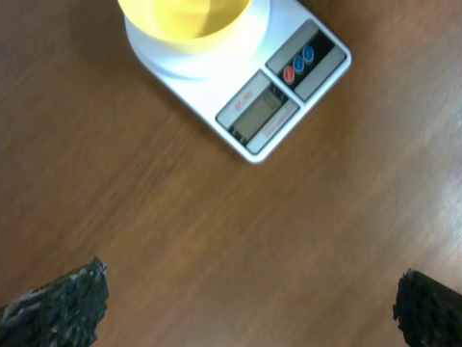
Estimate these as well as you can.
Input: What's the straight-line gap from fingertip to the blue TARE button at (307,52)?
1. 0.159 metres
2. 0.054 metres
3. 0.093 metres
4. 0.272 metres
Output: 4
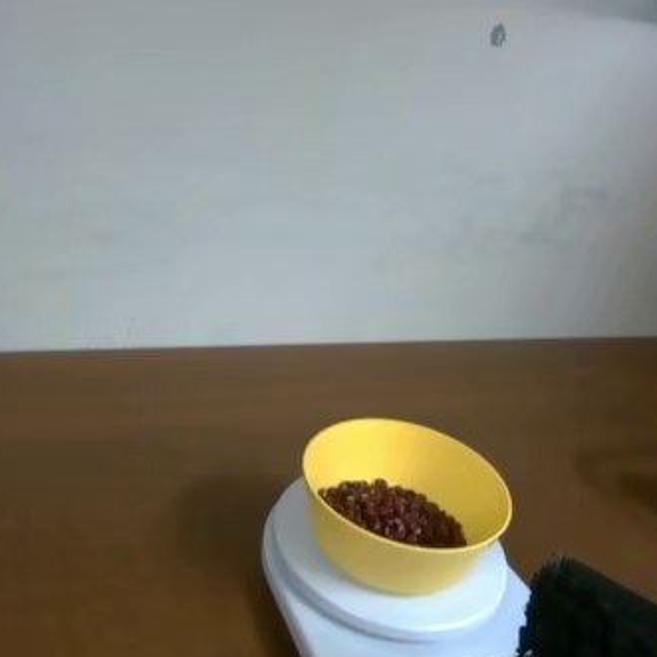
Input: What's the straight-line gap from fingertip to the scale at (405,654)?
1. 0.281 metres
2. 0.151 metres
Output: 1
